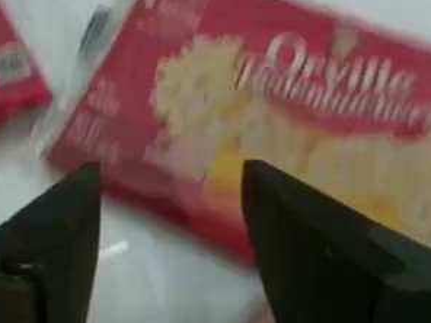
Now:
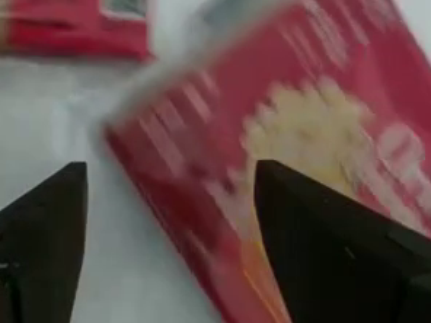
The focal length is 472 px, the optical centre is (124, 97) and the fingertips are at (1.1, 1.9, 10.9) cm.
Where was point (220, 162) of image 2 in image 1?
[148, 133]
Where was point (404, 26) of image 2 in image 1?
out of view
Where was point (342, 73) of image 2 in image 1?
[203, 28]
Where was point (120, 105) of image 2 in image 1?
[54, 139]
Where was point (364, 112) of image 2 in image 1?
[241, 43]
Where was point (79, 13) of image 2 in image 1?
out of view
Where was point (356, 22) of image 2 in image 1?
out of view
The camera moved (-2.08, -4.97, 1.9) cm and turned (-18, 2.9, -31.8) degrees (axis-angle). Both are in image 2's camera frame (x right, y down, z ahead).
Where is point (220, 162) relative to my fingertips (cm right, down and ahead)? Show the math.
Same point in image 1: (148, 133)
Lens distortion: small
With the camera's turn undone = (148, 133) rotated by (18, -2.9, 31.8) degrees = (143, -9)
Parallax in y = -9 − 162 = -171 px
Pixels from centre = -9 − 97 = -106 px
Depth = (focal length × move down − pixels from centre × move ahead) / parallax = (472 × (-4.97) − (-106) × 1.9) / (-171) = (-2345.84 − (-201.4)) / (-171) = -2144.44 / (-171) = 12.5 cm
Right of the camera = (x − centre x) × depth / focal length = (220 − 124) × 12.5 / 472 = 2.5 cm
Down from the camera = (y − centre y) × depth / focal length = (162 − 97) × 12.5 / 472 = 1.7 cm
From the fingertips = (right, down, depth) − fingertips = (2.5, 1.7, 12.5) − (1.1, 1.9, 10.9) = (1.4, -0.2, 1.6) cm
Between the fingers? no
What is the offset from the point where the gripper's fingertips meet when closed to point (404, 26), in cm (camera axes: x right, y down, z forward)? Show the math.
Same point in image 1: out of view, so can't triangulate
Depth by eye ≈ 14.2 cm
Right of the camera = (x − centre x) × depth / focal length = (404 − 124) × 14.2 / 472 = 8.4 cm
Down from the camera = (y − centre y) × depth / focal length = (26 − 97) × 14.2 / 472 = -2.1 cm
From the fingertips = (right, down, depth) − fingertips = (8.4, -2.1, 14.2) − (1.1, 1.9, 10.9) = (7.3, -4.0, 3.3) cm
Between the fingers? no
